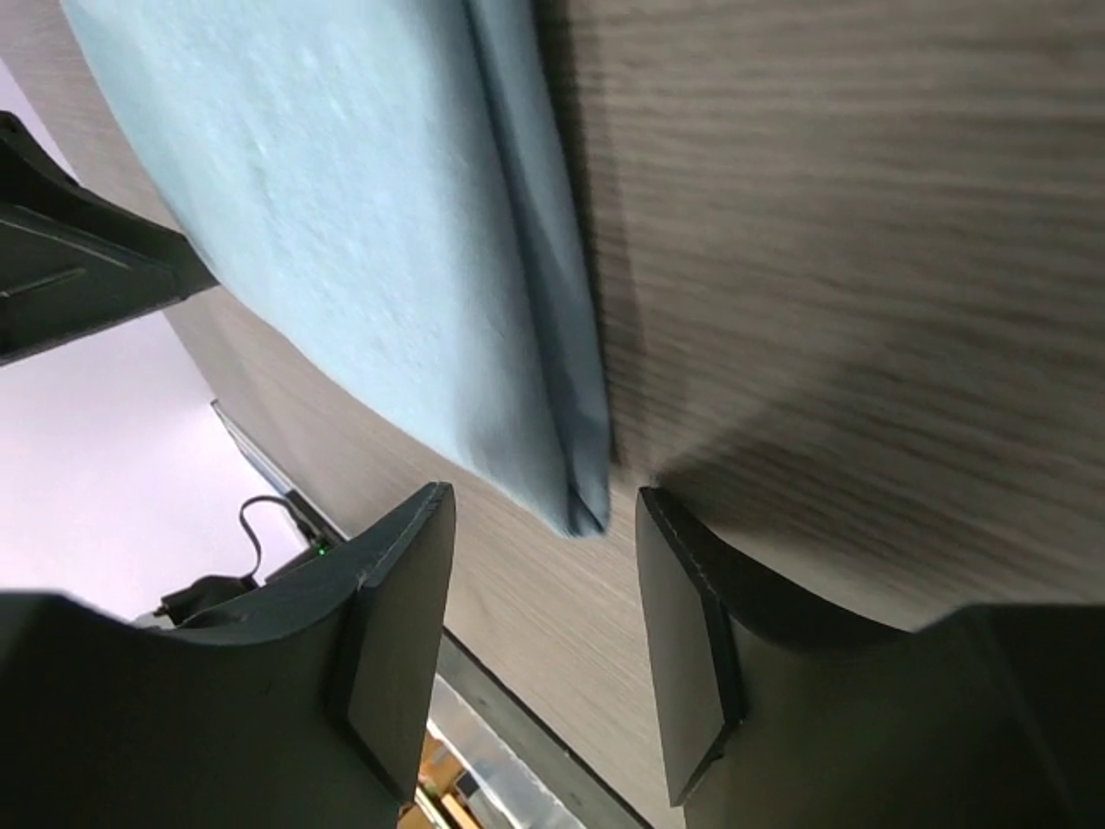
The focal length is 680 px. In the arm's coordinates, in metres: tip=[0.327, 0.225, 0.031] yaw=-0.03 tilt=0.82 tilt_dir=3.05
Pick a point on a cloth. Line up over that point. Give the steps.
Cloth: at (354, 156)
Where the gripper would land: (542, 495)
Offset right in the image: about -0.042 m
Offset up in the image: about 0.066 m
Image right, in the arm's axes = (cos(yaw), sin(yaw)) = (cos(-0.03), sin(-0.03)) = (1.000, -0.030)
Image up, in the arm's axes = (-sin(yaw), cos(yaw)) = (0.030, 1.000)
Move = offset right * image right + offset up * image up = -0.042 * (1.000, -0.030) + 0.066 * (0.030, 1.000) = (-0.040, 0.067) m
New position = tip + move = (0.327, 0.225) + (-0.040, 0.067) = (0.287, 0.292) m
Length of the move = sqrt((-0.040)^2 + 0.067^2) = 0.078 m
Lined up before the move (within 0.02 m)? 0.078 >= 0.02, so no
